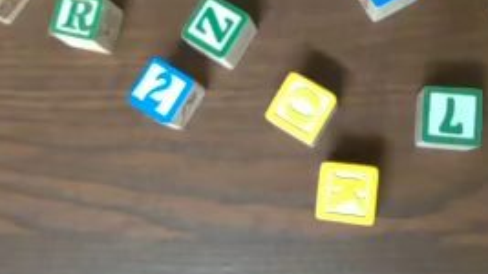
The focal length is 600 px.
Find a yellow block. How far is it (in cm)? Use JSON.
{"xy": [348, 179], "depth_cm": 31.1}
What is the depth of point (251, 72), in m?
0.36
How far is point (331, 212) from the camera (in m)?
0.31
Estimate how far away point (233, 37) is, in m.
0.33
